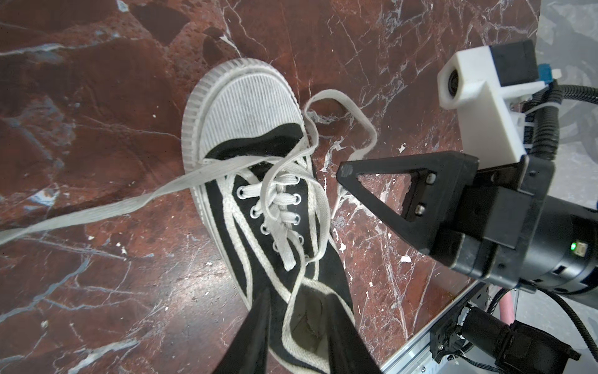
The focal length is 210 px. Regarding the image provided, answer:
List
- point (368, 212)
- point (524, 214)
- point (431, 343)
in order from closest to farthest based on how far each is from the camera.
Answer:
point (524, 214)
point (368, 212)
point (431, 343)

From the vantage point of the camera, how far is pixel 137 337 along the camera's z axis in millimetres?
164

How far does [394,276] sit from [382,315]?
5.7 cm

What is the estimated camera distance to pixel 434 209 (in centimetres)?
13.9

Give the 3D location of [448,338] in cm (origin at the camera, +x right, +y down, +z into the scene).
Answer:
(28.7, 27.1, 40.0)

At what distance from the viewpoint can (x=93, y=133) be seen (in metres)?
0.135

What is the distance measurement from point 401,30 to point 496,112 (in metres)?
0.165

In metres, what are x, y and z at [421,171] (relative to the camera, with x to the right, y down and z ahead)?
(0.089, -0.010, 0.151)

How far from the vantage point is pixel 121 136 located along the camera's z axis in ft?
0.464

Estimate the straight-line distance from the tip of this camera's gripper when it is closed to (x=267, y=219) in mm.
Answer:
61

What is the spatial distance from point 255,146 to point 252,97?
0.098ft

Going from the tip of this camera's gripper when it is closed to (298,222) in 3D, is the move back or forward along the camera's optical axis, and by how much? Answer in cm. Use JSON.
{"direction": "forward", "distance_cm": 6.7}

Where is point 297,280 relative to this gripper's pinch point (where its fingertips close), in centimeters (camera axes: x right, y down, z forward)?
(0.1, 1.2, 5.6)

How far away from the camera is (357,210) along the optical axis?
0.836 feet

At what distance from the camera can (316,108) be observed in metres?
0.207

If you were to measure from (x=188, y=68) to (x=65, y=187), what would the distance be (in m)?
0.107

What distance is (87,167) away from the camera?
5.34 inches

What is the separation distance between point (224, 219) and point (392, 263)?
262mm

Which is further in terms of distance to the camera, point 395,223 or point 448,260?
point 395,223

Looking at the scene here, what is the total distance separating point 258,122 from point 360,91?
13.9 centimetres

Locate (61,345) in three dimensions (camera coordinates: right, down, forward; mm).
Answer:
(-162, 102, 143)

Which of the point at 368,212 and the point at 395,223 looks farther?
the point at 368,212

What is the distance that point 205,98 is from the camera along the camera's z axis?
129 millimetres

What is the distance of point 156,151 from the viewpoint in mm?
152

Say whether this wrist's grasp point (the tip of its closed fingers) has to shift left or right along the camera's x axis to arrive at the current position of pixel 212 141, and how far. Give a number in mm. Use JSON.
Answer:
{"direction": "left", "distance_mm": 54}

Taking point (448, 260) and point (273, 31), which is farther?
point (273, 31)

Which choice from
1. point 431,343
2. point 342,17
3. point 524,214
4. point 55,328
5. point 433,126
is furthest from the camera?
point 431,343
